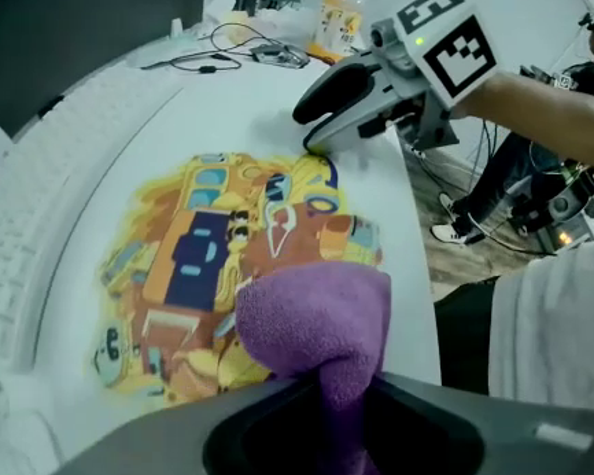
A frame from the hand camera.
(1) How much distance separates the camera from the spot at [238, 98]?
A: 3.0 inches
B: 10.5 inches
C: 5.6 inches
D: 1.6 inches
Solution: B
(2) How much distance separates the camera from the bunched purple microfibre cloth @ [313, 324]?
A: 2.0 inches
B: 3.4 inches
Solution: B
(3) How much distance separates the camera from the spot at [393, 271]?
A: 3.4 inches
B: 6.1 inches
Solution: B
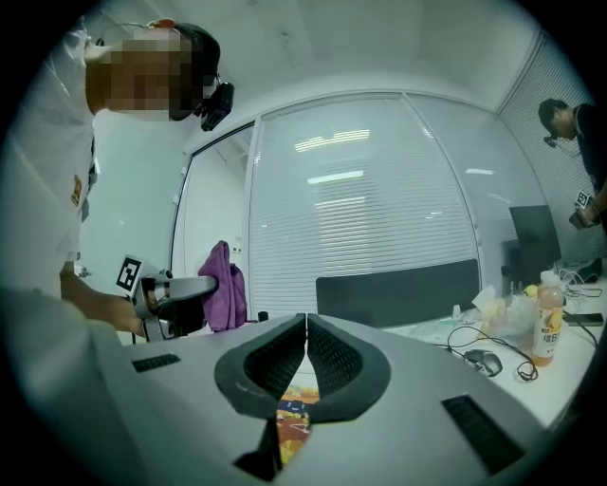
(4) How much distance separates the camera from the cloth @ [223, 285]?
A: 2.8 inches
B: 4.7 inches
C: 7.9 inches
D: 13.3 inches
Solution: C
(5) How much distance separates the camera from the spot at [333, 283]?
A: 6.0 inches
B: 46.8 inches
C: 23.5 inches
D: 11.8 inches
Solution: C
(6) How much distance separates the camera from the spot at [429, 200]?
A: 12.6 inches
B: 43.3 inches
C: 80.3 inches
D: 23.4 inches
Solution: D
